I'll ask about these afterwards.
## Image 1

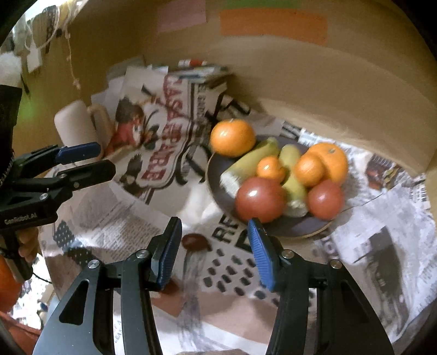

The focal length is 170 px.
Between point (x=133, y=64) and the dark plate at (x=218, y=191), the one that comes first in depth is the dark plate at (x=218, y=191).
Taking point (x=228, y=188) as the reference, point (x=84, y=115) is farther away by 0.046 metres.
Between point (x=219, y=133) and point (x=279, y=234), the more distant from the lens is point (x=219, y=133).
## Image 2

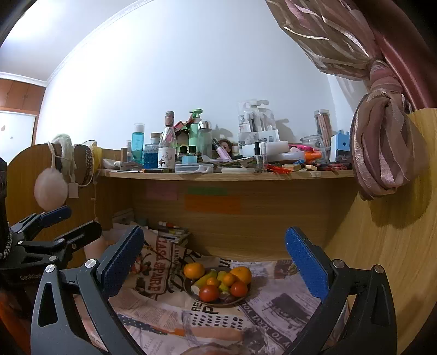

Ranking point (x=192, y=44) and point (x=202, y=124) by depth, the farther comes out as point (x=192, y=44).
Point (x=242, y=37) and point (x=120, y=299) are 0.998 metres apart.
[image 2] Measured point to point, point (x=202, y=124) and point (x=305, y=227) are 0.464 metres apart.
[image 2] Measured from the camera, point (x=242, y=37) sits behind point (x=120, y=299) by 0.208 metres.
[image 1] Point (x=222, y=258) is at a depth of 0.159 metres.
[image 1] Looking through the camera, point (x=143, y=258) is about 0.072 metres away.
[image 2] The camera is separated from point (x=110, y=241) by 0.458 metres.
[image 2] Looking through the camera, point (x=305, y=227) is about 0.491 metres away.
